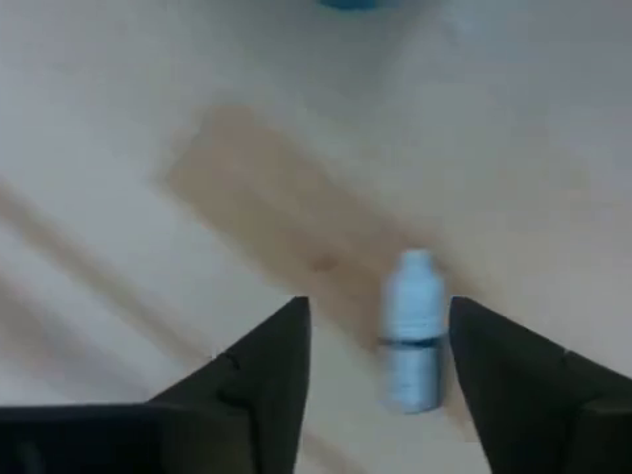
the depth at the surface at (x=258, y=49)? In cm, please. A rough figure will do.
The depth is 13 cm.
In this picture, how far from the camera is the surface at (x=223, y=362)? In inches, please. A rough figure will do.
I'd say 3 in.
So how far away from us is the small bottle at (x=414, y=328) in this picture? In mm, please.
126 mm.
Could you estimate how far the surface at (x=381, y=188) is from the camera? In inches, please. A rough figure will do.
5 in.
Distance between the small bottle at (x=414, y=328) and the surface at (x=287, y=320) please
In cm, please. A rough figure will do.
approx 5 cm
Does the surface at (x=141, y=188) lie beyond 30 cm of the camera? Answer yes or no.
No.
